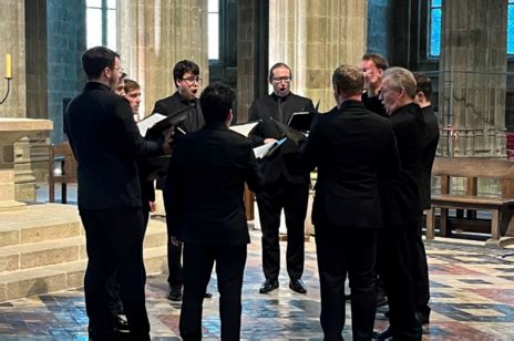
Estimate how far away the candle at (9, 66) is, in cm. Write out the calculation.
Endpoints: (9, 53), (8, 78)
True size ≈ 26.1 cm
Apparent size = sqrt((9 - 8)^2 + (78 - 53)^2) = 25 px
Focal length ≈ 980 px
Depth = focal length * true size / apparent size = 980 * 26.1 / 25 = 1023.1 cm
